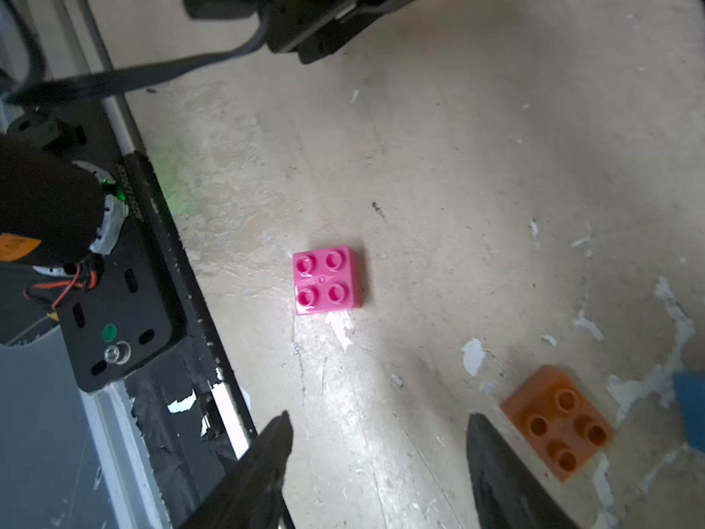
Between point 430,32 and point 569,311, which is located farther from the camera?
point 430,32

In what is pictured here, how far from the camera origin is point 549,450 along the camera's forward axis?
123 mm

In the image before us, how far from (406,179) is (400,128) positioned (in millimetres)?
31

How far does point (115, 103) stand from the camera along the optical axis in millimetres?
232

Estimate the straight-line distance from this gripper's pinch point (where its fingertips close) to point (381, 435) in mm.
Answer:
74

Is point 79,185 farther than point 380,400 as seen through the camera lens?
Yes

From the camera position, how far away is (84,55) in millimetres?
250

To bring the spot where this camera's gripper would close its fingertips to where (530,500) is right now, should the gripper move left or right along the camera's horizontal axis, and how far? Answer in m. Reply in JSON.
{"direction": "right", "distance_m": 0.029}

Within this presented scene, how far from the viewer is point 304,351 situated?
0.177 m

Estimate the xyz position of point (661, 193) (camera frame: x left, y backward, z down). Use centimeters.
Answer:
(-16.2, -14.3, -3.5)

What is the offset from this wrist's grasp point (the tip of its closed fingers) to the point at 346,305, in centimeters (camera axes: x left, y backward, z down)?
(1.1, -6.0, -3.0)

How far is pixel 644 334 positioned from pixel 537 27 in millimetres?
173

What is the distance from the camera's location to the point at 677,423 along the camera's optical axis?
12.9 cm

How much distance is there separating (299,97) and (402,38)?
0.075 meters

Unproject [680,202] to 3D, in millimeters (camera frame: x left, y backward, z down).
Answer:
(-171, -140, -30)

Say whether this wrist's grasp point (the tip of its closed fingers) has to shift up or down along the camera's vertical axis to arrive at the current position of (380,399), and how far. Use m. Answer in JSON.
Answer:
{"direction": "down", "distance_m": 0.019}

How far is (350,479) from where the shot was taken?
6.32 inches

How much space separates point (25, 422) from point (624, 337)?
353 millimetres

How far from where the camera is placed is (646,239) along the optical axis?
0.142 metres

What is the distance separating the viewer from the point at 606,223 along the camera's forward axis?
14.7cm

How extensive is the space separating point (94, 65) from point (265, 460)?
309 mm

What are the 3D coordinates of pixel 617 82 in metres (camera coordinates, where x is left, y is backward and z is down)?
(-0.149, -0.155, -0.096)

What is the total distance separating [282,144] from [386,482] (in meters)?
0.195

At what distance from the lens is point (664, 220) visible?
0.141 m

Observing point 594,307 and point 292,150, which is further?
point 292,150
